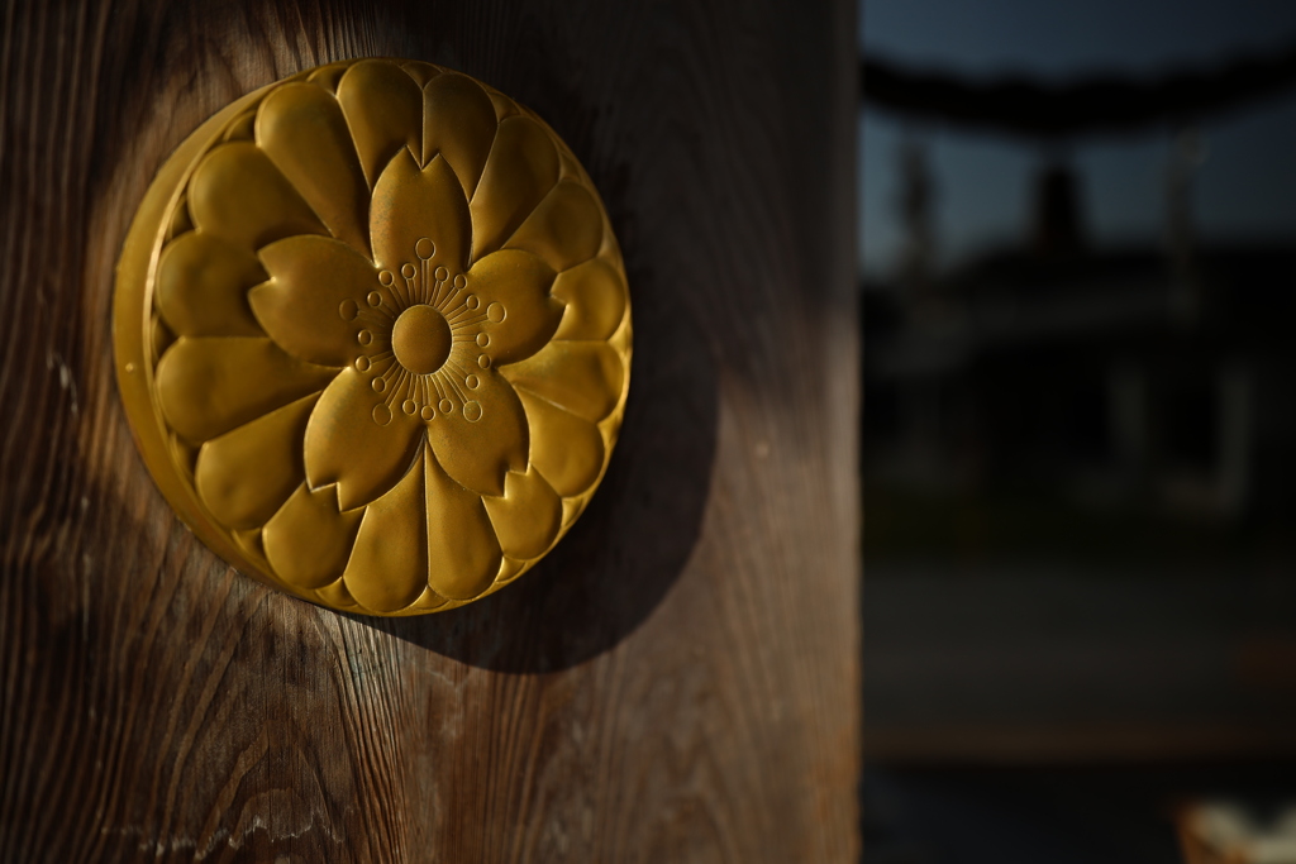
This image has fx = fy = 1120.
To grasp the circular metal medallion, what opening width is needed, in centimetres? -> Best guess: 11.8 centimeters.
Tell me the distance between the camera and the circular metal medallion. Use centimetres. -> I'd estimate 23.7 centimeters.
